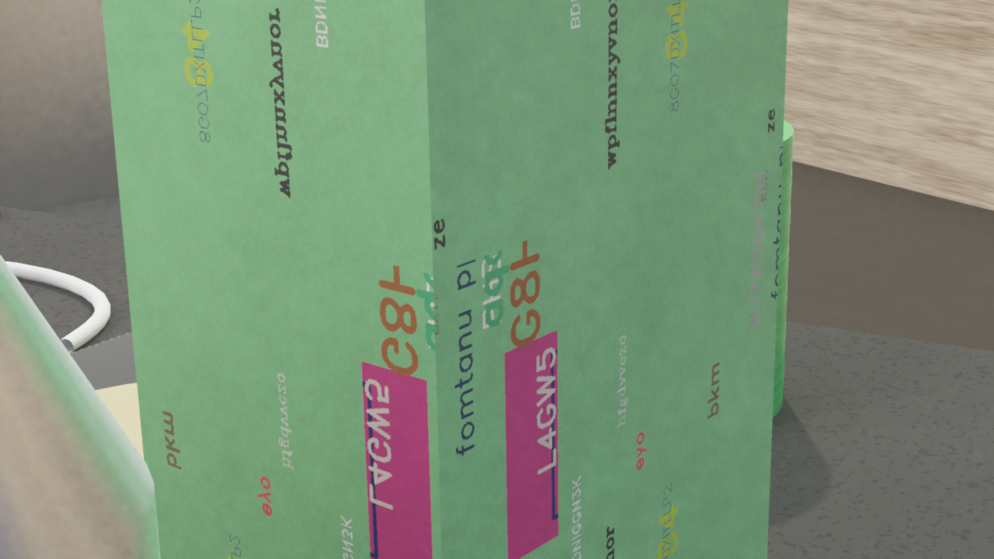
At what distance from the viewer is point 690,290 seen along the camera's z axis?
0.865 ft

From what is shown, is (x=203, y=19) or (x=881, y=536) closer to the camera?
(x=203, y=19)

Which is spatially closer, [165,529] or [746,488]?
[165,529]

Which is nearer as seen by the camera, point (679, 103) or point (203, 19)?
point (203, 19)

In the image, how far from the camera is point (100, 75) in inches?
125.46

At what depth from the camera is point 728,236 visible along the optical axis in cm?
27.0

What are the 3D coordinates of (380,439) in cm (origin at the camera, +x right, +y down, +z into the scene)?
(-1.6, 2.3, 22.7)

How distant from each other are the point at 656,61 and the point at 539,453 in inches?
2.43

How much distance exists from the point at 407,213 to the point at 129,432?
0.16 m

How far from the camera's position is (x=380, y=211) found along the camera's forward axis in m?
0.21

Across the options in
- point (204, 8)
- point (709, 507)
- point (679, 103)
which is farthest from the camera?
point (709, 507)

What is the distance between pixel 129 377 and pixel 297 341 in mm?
235

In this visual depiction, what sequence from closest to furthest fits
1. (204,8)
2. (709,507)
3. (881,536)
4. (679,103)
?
(204,8) → (679,103) → (709,507) → (881,536)

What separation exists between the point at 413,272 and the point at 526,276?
0.067 feet

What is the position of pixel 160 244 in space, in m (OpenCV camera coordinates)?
(-0.052, -0.005, 0.248)

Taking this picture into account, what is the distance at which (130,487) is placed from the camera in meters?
0.15

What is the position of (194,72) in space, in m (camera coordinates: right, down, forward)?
(-0.044, -0.030, 0.233)

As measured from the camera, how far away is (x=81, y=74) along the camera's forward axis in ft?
10.38

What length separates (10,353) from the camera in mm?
140

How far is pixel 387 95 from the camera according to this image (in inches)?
8.23

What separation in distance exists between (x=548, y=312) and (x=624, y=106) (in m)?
0.03

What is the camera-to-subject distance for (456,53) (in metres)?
0.21

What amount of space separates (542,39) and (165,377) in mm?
84
